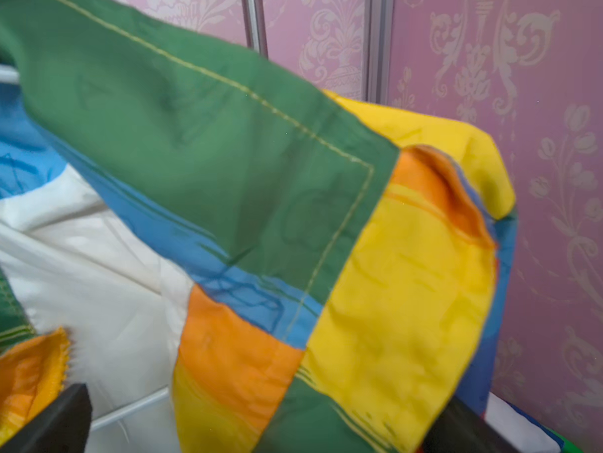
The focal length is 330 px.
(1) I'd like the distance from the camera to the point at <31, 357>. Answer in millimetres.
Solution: Around 105mm.
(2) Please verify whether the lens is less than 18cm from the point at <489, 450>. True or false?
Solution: true
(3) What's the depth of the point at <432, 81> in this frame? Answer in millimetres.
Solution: 510mm, roughly.
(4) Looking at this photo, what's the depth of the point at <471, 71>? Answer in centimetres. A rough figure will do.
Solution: Approximately 45cm.
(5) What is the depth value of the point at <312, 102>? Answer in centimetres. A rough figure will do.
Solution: I'd say 8cm.
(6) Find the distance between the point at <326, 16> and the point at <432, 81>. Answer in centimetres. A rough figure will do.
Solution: Roughly 20cm.
